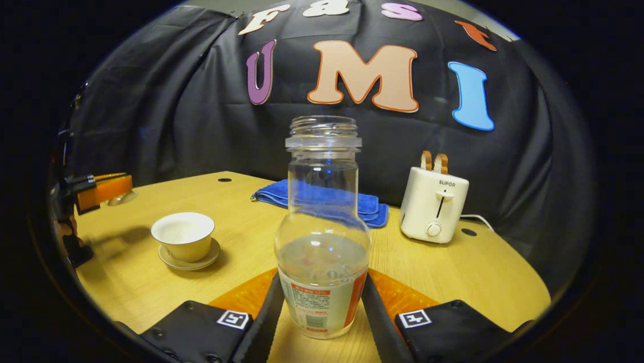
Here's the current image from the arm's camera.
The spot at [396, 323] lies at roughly 5.7cm from the camera.
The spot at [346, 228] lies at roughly 9.0cm from the camera.
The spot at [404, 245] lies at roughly 31.7cm from the camera.
